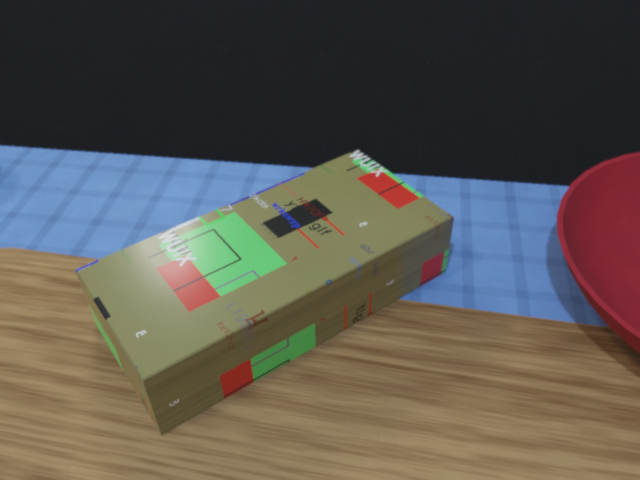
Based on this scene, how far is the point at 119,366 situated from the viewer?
0.32 m

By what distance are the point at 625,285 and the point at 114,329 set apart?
27.4 centimetres

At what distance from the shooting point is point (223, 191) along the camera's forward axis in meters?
0.43

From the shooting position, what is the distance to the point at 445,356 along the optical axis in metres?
0.32

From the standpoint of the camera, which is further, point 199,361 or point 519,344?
point 519,344

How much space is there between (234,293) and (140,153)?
442 millimetres

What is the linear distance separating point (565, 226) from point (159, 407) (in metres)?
0.23

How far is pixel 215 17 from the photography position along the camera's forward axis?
0.58m

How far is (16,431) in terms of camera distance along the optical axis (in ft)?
0.97

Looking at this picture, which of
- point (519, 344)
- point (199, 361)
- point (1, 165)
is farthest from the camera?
point (1, 165)

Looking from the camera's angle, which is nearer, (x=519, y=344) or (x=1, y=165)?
(x=519, y=344)

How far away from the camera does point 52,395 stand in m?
0.31

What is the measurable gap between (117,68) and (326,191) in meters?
0.37

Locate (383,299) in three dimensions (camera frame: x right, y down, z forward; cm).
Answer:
(3.5, 3.3, 34.4)

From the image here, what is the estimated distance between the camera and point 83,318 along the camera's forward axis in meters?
0.35

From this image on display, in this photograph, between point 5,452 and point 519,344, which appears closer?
point 5,452

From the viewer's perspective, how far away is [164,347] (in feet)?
0.91

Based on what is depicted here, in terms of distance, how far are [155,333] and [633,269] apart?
26.9 cm

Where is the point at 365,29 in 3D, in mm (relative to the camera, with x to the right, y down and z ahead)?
(41, -190, 563)

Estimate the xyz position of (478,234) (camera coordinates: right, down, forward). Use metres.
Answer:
(0.100, -0.003, 0.395)

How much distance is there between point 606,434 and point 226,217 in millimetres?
217

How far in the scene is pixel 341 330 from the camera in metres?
0.34

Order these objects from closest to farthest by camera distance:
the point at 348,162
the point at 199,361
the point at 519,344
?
the point at 199,361, the point at 519,344, the point at 348,162
